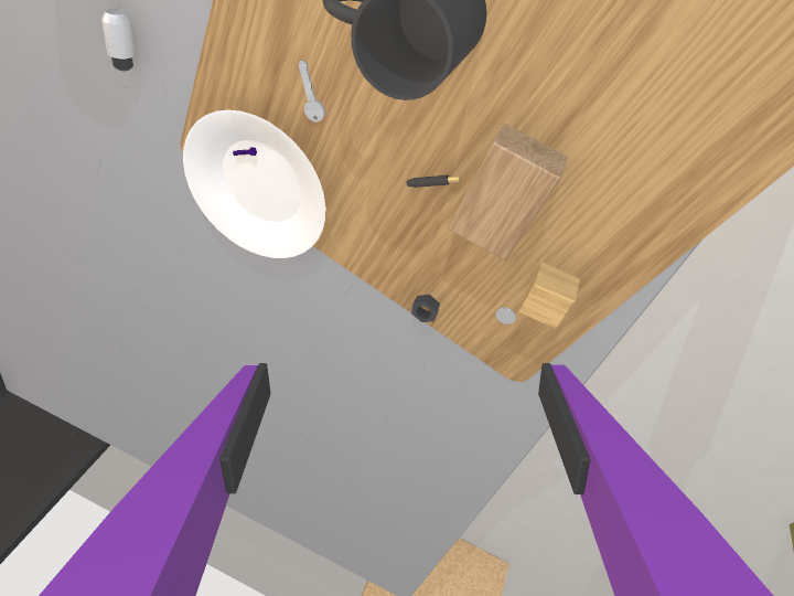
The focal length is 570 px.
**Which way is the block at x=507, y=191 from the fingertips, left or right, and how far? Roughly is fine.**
right 0.08 meters

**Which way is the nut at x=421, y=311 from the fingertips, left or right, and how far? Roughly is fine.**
right 0.02 meters

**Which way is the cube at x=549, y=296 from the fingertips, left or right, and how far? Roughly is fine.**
right 0.13 meters

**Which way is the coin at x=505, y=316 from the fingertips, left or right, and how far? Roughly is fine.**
right 0.10 meters

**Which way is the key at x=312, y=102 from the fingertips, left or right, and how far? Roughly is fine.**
left 0.08 meters

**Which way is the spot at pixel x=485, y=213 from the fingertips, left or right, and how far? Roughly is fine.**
right 0.07 meters

